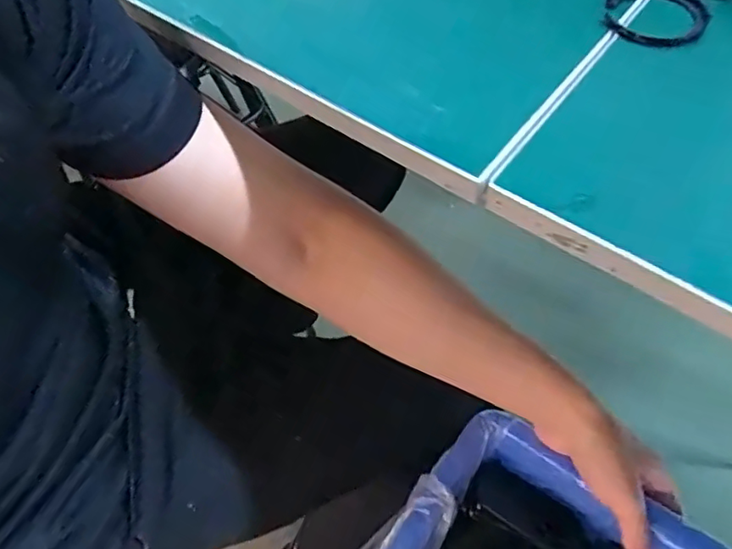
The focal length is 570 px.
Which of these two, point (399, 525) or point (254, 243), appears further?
point (399, 525)

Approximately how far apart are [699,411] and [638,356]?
0.15m

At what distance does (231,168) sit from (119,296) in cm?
21.6

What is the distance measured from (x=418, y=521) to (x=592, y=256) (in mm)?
301

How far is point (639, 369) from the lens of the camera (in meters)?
1.18

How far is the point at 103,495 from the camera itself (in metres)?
0.41

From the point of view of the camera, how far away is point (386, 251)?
1.209 ft

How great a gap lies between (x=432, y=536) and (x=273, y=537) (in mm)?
687

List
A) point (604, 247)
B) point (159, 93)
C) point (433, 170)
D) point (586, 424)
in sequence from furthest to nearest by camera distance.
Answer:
point (586, 424) > point (159, 93) > point (433, 170) > point (604, 247)

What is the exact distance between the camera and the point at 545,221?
0.22m

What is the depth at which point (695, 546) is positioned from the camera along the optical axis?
420mm

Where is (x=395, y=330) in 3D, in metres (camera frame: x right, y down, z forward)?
(0.021, 0.037, 0.393)

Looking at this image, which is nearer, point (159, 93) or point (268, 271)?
point (159, 93)

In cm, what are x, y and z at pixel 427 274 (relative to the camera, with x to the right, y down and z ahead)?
(4.2, -0.1, 38.1)

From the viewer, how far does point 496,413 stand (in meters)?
0.47

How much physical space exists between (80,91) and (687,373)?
3.860ft

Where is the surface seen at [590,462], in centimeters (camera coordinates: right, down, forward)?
(16.1, 13.3, 41.6)

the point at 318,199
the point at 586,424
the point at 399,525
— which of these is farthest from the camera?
the point at 399,525

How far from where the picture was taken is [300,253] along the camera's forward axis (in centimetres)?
36.0

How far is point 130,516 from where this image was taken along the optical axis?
422 mm

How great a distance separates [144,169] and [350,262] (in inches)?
5.19

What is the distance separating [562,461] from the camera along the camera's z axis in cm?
45.0
